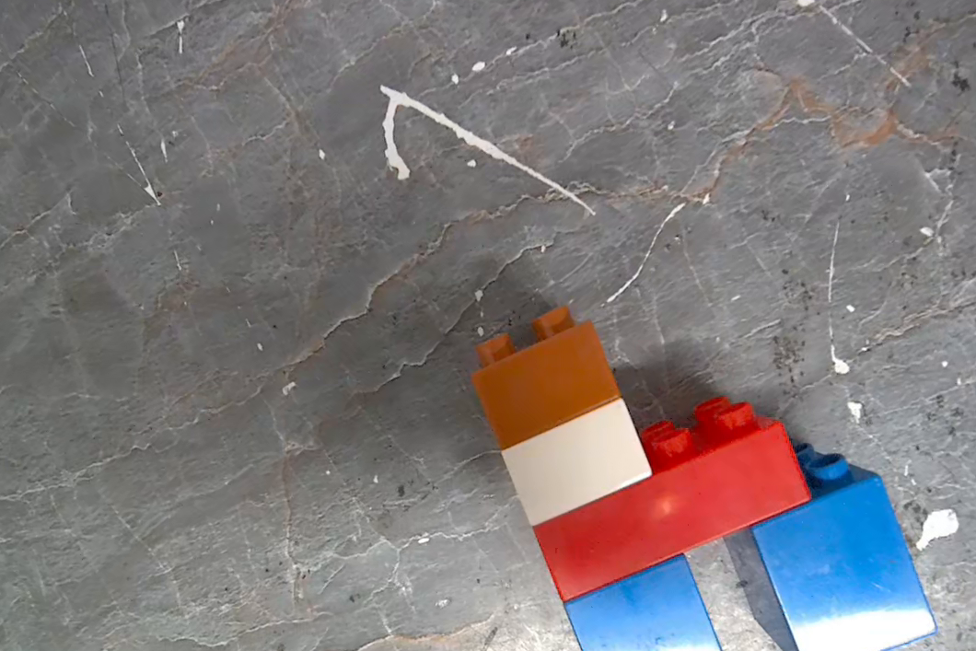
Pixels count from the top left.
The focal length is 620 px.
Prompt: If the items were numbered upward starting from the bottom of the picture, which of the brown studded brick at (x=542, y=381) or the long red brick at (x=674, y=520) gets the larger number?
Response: the brown studded brick

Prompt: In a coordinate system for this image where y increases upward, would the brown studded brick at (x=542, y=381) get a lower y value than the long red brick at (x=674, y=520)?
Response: no

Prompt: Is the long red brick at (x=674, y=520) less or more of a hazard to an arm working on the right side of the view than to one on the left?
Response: more

